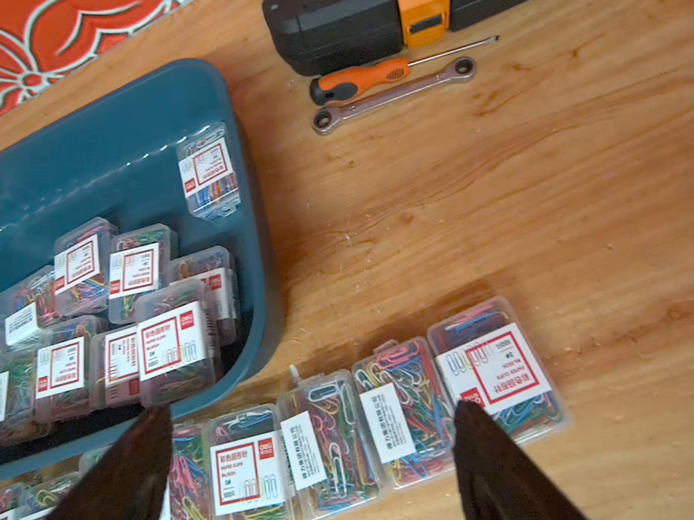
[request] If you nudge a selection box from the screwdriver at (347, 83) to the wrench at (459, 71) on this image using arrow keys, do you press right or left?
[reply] Right
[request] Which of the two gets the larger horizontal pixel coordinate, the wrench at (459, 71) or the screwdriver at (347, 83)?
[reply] The wrench
